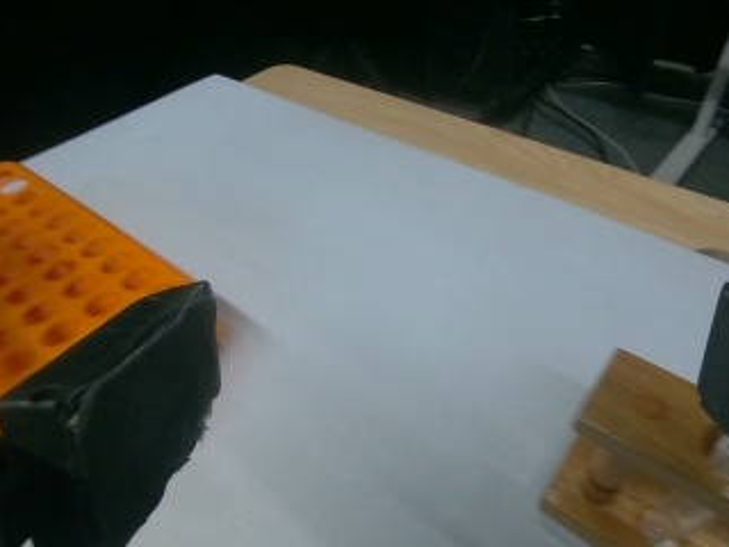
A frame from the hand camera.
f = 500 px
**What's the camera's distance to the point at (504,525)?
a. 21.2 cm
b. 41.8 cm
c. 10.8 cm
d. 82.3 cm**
a. 21.2 cm

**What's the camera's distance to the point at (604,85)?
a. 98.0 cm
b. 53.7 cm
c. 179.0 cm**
c. 179.0 cm

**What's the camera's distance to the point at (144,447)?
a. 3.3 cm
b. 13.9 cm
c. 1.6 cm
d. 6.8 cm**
d. 6.8 cm

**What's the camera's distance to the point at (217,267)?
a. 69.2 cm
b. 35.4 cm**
b. 35.4 cm

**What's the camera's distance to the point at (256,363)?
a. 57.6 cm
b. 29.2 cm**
b. 29.2 cm

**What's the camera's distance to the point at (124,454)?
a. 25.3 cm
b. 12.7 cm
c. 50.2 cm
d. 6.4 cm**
d. 6.4 cm

